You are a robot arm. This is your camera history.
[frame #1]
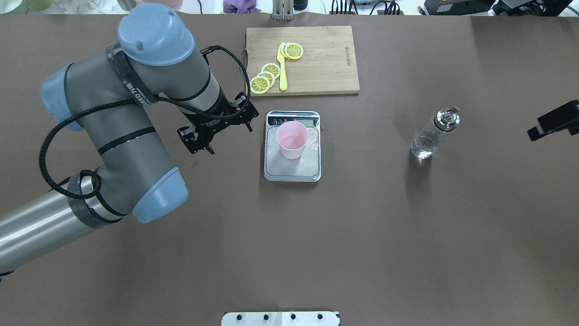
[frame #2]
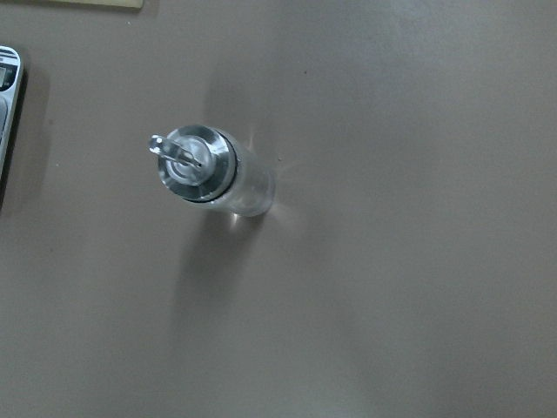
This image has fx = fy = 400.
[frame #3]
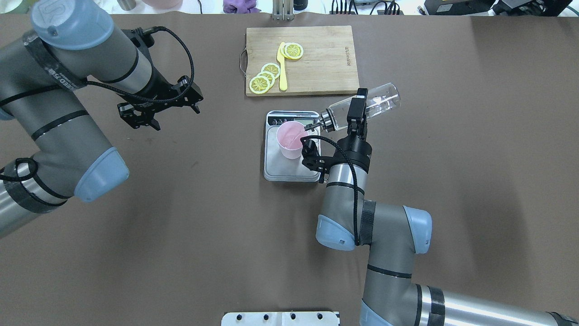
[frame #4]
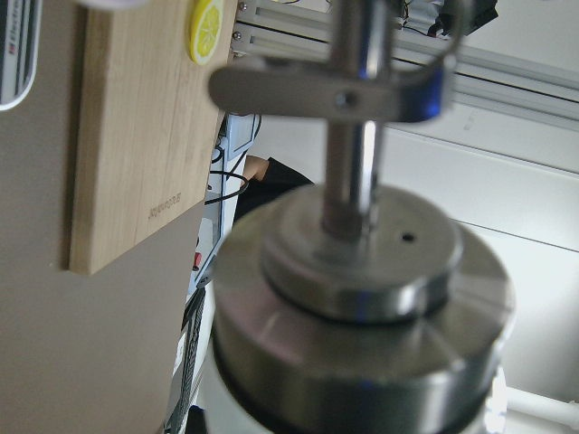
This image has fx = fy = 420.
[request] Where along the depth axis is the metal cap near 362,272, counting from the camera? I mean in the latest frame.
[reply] 0.123 m.
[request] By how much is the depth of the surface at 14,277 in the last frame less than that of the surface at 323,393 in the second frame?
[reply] 0.178 m.
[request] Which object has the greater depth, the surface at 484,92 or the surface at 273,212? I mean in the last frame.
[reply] The surface at 484,92.
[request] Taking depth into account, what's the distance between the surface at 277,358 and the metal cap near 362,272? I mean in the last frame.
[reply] 0.035 m.
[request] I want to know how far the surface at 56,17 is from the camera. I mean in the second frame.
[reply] 0.473 m.
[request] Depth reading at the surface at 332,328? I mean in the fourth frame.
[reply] 0.123 m.
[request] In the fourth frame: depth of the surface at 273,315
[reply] 0.127 m.
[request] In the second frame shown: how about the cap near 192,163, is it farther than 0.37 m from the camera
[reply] No.
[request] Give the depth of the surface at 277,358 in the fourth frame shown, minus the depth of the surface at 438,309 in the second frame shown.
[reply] -0.285 m.
